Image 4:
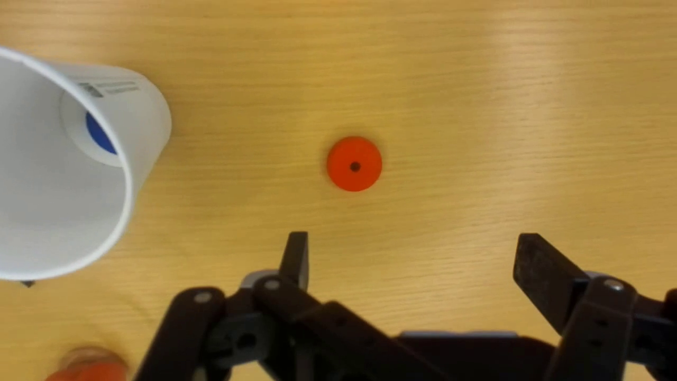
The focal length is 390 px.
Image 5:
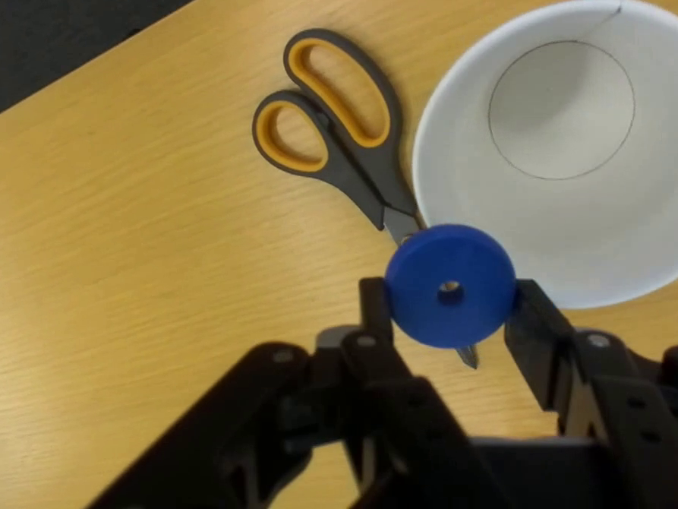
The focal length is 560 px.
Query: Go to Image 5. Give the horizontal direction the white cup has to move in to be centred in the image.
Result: Left.
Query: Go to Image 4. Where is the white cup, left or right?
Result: Left.
